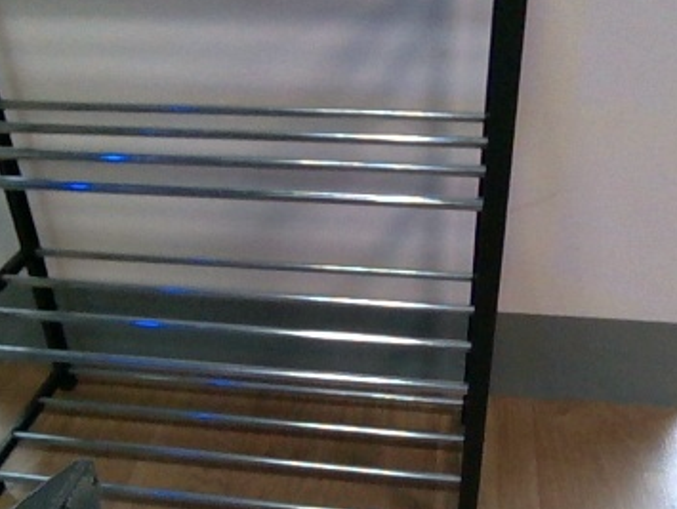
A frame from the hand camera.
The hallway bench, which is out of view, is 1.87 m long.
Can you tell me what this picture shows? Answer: It shows an empty rack with shiny metal bars and a black frame, standing on a wood-look floor against a pale wall.
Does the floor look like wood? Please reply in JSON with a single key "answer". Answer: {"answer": "yes"}
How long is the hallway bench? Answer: The hallway bench is 1.87 m long.
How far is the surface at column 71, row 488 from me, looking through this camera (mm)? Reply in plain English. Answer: About 90 mm from the camera.
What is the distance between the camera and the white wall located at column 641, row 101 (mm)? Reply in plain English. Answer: Roughly 664 mm.
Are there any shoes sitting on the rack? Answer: No, there aren't any.
